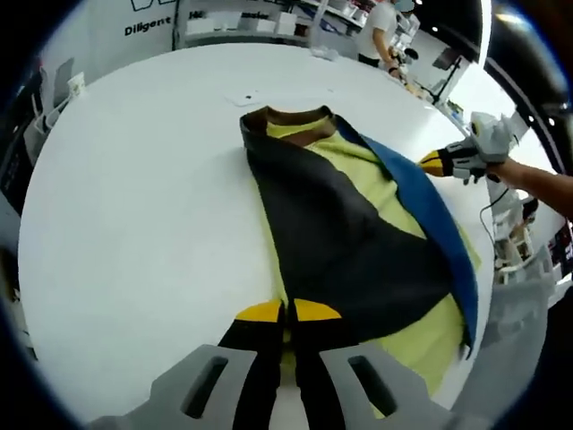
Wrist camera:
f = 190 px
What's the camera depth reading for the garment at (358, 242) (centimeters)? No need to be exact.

15

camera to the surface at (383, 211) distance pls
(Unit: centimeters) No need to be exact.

20

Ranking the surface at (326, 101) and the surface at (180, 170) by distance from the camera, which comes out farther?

surface at (326, 101)

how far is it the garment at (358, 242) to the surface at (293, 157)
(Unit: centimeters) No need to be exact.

9

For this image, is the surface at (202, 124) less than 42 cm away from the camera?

yes

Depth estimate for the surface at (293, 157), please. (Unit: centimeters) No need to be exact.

15

